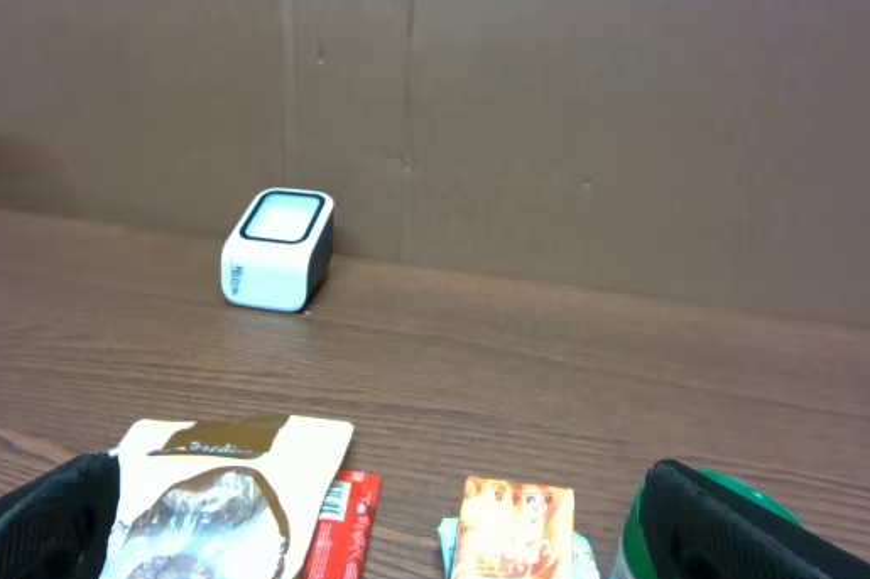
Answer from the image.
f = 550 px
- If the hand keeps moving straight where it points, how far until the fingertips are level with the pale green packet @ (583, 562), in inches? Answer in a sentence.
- Only counting the approach direction, the pale green packet @ (583, 562) is forward of the fingertip plane by 3.7 inches.
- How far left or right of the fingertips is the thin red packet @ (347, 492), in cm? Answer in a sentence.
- The left/right gap between the gripper fingers and the thin red packet @ (347, 492) measures 2.1 centimeters to the left.
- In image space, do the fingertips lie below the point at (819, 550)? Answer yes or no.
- No.
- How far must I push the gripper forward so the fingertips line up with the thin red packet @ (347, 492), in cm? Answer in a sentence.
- Looking down the gripper's axis, the fingertips are behind the thin red packet @ (347, 492) by 16.6 centimeters.
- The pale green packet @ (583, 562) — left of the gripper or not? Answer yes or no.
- no
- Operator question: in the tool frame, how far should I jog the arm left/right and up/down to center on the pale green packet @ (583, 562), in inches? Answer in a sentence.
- Move the gripper 3.4 inches to the right and 5.4 inches down.
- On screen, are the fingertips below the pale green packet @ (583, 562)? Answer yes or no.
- No.
